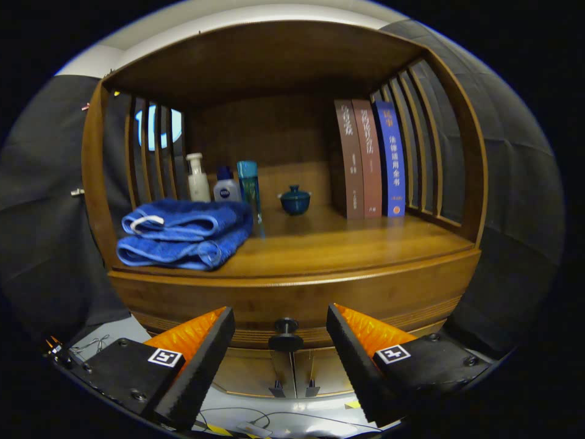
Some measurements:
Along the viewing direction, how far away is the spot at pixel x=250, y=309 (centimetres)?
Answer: The depth is 18.9 centimetres.
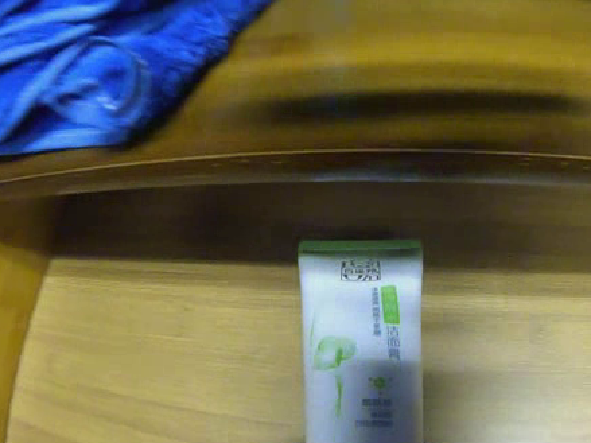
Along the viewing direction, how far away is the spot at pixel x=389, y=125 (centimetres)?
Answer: The depth is 10.2 centimetres.
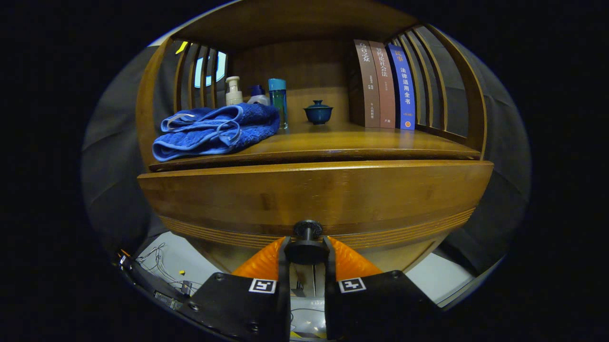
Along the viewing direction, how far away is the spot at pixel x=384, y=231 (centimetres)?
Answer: The depth is 13.6 centimetres.
